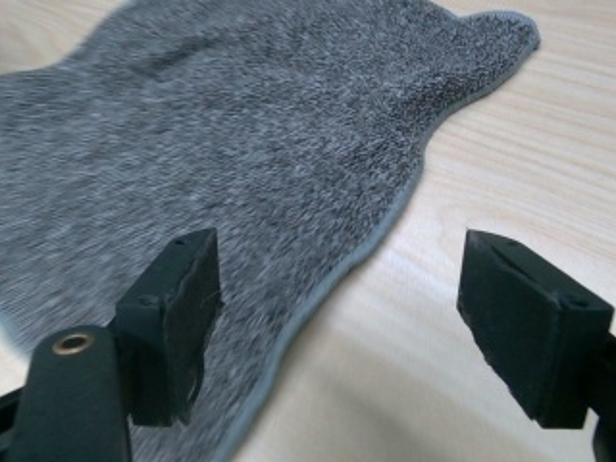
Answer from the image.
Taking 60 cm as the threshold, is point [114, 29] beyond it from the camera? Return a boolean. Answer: false
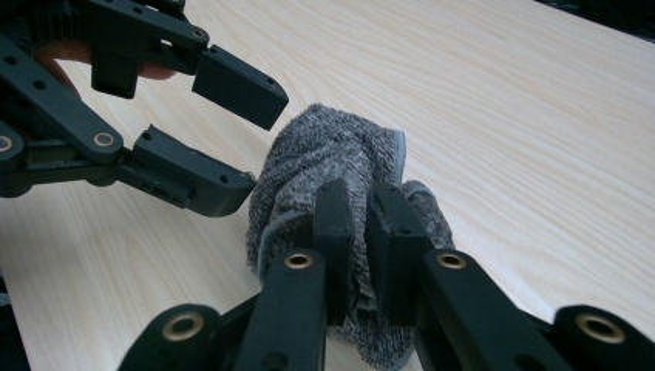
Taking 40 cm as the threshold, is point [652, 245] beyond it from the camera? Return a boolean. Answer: false
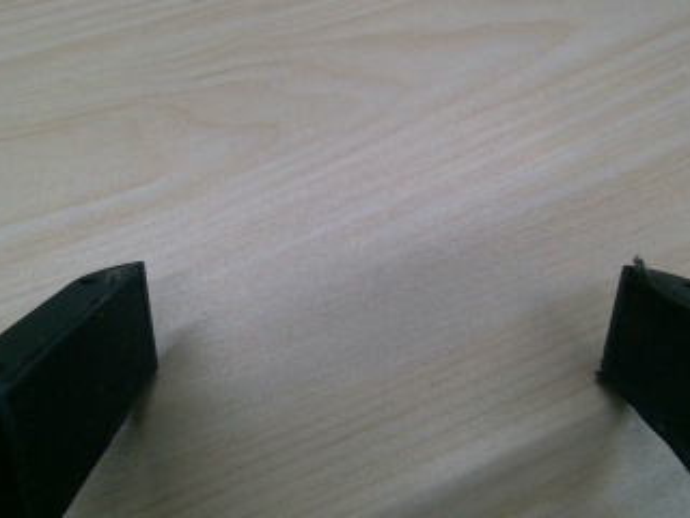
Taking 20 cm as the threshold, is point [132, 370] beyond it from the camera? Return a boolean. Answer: false
